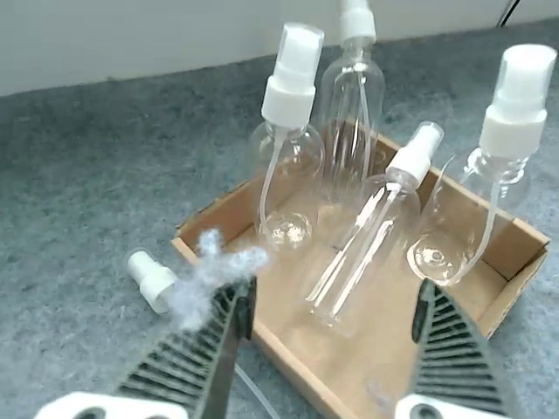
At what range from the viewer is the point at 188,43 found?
374 mm

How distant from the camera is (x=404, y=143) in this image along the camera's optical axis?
329 millimetres

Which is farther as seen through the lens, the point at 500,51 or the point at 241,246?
the point at 500,51

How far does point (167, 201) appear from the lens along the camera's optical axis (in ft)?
0.963

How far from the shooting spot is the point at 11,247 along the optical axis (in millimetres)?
270

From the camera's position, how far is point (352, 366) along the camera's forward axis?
0.720 feet

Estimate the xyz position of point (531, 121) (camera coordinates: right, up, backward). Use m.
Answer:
(0.096, 0.035, -0.157)

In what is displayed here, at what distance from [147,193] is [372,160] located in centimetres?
16.8

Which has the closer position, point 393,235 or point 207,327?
point 207,327

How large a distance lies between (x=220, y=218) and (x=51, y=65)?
0.245 m

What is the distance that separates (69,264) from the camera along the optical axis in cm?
26.1

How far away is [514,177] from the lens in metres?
0.179

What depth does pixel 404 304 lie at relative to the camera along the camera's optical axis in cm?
24.0

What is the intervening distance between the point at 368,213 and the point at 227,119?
0.175 meters

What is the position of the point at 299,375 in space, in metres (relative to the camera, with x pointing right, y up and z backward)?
(0.004, -0.076, -0.180)

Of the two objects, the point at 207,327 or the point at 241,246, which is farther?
the point at 241,246

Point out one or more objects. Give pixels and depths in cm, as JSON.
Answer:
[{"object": "cardboard box", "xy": [219, 219], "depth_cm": 24.8}]

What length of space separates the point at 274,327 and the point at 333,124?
0.438ft
